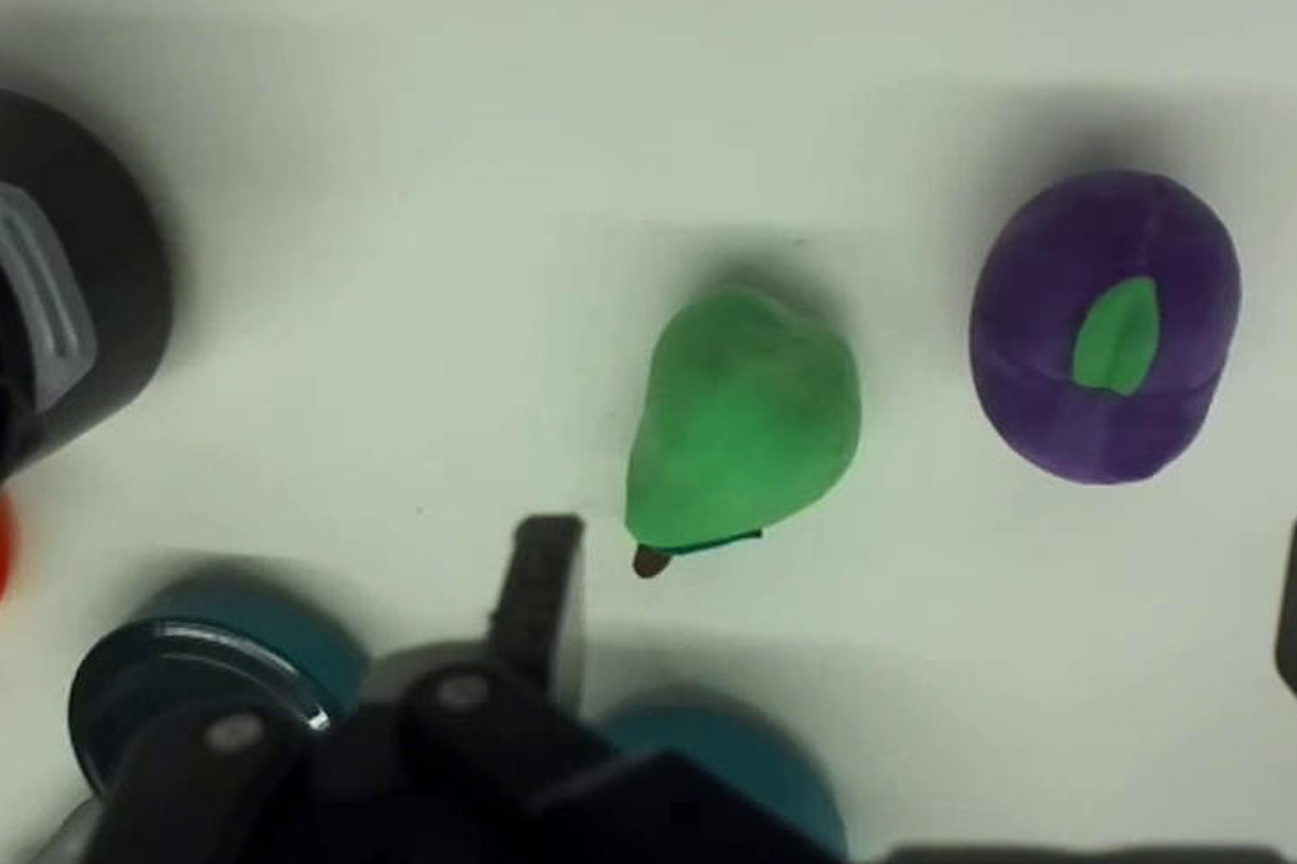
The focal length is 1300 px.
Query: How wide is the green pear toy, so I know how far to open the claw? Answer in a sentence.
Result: A gripper closing on the green pear toy needs an opening of about 0.059 metres.
